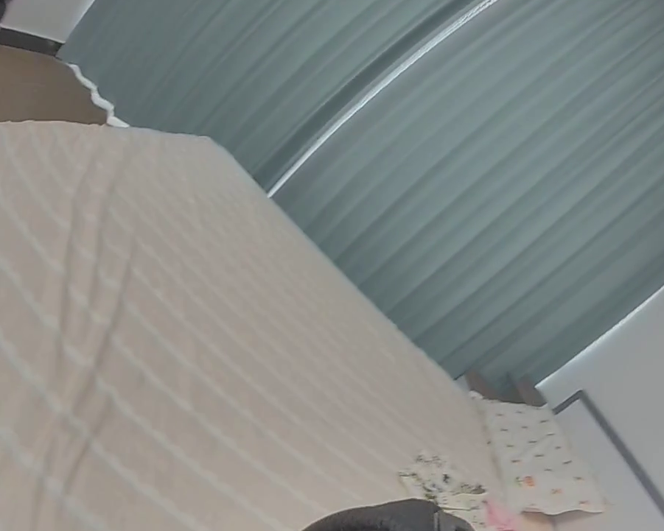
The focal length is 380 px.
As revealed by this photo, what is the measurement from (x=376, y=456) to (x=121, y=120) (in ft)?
6.88

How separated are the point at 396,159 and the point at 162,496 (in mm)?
1675

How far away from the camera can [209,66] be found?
6.064 feet

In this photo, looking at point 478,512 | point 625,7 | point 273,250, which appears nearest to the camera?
point 478,512

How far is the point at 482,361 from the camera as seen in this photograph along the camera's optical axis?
6.468 feet

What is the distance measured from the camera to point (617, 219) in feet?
5.42

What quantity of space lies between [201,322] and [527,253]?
5.372ft

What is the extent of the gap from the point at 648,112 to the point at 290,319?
201.4 centimetres

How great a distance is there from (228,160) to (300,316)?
821 mm

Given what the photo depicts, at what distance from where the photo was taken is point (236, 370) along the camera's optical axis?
27.39 inches

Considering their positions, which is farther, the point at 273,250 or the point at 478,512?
the point at 273,250

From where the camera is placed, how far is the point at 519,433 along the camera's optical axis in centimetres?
140.2

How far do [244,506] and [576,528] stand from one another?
133.0 centimetres

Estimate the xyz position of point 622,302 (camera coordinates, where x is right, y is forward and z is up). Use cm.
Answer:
(160.8, 173.9, -16.4)

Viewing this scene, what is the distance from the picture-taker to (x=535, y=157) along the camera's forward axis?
65.99 inches

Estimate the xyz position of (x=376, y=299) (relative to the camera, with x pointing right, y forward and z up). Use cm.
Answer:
(22.9, 198.0, -17.4)

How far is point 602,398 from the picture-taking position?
4.736ft

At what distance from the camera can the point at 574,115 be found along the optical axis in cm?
159.0

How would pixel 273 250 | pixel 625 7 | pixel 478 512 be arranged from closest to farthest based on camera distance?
1. pixel 478 512
2. pixel 273 250
3. pixel 625 7

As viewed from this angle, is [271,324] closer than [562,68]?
Yes

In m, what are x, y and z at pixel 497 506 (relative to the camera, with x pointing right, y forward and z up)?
(0.401, 0.786, -0.611)

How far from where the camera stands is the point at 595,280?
1.75 m
